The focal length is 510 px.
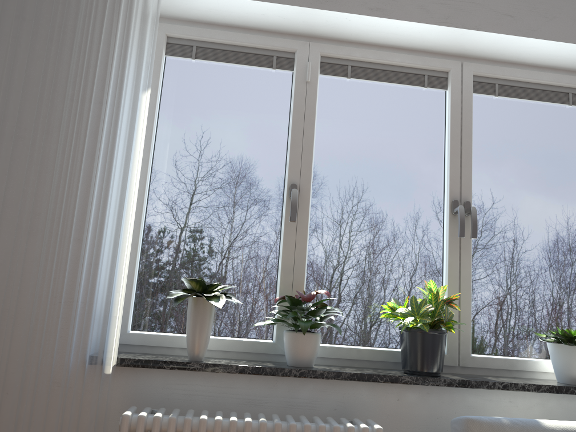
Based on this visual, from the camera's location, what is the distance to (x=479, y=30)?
2.29 metres

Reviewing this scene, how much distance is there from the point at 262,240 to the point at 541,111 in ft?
5.06

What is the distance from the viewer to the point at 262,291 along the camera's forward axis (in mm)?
2208

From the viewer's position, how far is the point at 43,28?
6.49 ft

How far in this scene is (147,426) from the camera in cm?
165

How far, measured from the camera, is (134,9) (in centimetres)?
203

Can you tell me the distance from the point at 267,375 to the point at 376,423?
0.46 meters

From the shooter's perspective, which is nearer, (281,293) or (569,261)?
(281,293)

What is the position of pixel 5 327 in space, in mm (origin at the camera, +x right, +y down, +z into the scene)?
(-978, 386, 1751)

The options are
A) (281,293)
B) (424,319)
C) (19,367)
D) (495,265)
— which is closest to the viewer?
(19,367)

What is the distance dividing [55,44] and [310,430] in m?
1.72

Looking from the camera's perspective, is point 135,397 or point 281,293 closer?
point 135,397

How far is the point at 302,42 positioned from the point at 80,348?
1.65 m

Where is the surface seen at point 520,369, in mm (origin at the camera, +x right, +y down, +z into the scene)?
(1031, 681, 2232)

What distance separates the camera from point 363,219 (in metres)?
2.32

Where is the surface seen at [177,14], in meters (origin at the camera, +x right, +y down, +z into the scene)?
(-0.51, -0.92, 2.33)

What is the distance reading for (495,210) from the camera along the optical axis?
2.41 m

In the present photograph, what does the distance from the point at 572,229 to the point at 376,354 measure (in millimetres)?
1154

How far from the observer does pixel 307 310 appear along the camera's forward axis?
1.99m

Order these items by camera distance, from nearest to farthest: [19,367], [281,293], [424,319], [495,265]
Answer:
[19,367], [424,319], [281,293], [495,265]

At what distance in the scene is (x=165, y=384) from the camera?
6.07 ft

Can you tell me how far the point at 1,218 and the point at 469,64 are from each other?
2.17 metres

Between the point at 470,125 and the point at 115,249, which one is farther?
the point at 470,125
